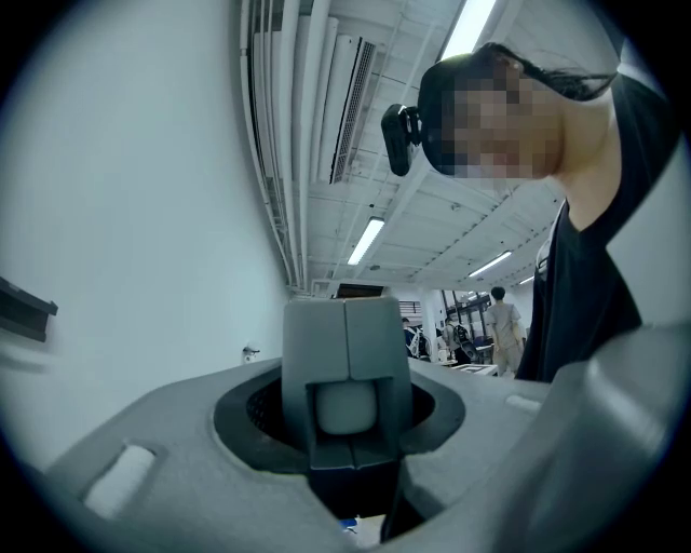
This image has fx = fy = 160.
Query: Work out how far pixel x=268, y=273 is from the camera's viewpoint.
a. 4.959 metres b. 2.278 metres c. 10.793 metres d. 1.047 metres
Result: b
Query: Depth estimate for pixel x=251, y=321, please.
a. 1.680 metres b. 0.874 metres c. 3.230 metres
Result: a
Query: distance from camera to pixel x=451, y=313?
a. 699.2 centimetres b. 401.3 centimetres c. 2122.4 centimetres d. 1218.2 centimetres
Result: b
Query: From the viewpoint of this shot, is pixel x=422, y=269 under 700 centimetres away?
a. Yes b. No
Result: a
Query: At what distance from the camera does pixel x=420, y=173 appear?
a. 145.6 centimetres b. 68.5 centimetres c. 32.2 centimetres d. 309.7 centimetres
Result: a
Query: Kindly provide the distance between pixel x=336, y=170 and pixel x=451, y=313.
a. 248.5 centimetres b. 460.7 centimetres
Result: b
